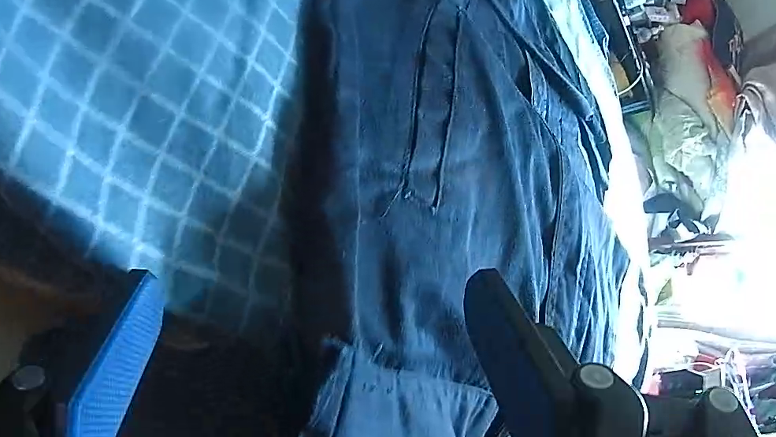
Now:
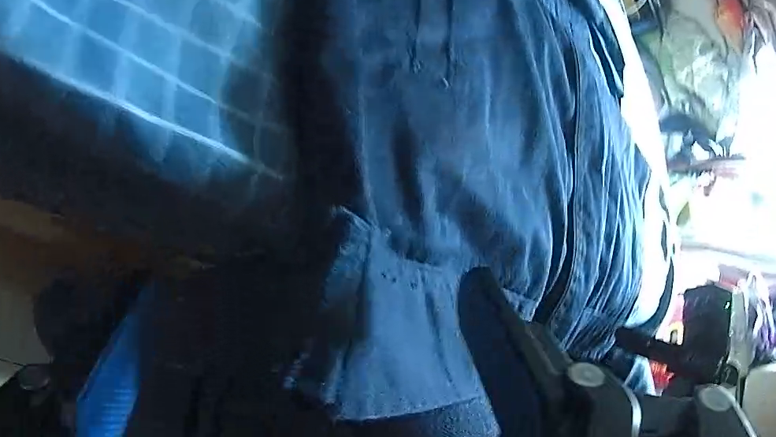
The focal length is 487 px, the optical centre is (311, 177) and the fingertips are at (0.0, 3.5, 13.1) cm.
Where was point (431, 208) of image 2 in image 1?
[410, 322]
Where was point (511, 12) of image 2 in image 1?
[502, 129]
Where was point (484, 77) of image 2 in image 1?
[470, 198]
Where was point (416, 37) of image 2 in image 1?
[410, 166]
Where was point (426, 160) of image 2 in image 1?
[410, 281]
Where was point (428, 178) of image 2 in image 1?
[410, 297]
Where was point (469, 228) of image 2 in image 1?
[443, 337]
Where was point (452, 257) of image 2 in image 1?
[426, 363]
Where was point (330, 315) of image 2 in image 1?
[317, 425]
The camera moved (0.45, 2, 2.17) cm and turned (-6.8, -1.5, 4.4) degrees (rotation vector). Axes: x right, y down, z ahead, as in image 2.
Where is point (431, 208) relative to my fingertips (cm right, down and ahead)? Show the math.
In image 1: (410, 322)
Lens distortion: too large to triangulate
Estimated depth ≈ 13.6 cm
Right of the camera = (x − centre x) × depth ÷ focal length = (431 − 311) × 13.6 ÷ 487 = 3.4 cm
Down from the camera = (y − centre y) × depth ÷ focal length = (208 − 177) × 13.6 ÷ 487 = 0.9 cm
From the fingertips = (right, down, depth) − fingertips = (3.4, 0.9, 13.6) − (0.0, 3.5, 13.1) = (3.4, -2.6, 0.5) cm
Is that point where the fingertips would close? no
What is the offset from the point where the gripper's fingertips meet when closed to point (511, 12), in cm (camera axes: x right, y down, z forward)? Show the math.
In image 1: (502, 129)
Lens distortion: too large to triangulate
Estimated depth ≈ 22.1 cm
Right of the camera ≈ 10.1 cm
Down from the camera ≈ -8.3 cm
From the fingertips = (right, down, depth) − fingertips = (10.1, -8.3, 22.1) − (0.0, 3.5, 13.1) = (10.1, -11.8, 9.0) cm
Is that point where the fingertips would close? no
